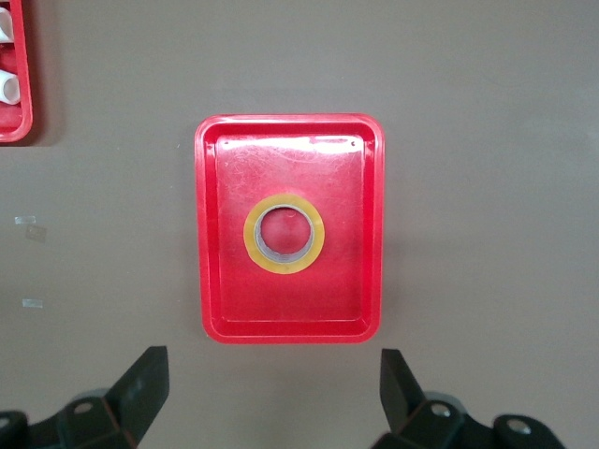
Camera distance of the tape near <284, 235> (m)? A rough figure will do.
0.55 meters
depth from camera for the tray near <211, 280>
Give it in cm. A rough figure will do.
54 centimeters
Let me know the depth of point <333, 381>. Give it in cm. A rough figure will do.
58 centimeters
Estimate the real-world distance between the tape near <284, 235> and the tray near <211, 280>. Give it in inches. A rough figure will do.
5 inches
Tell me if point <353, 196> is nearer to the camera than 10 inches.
Nope
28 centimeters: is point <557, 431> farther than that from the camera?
Yep
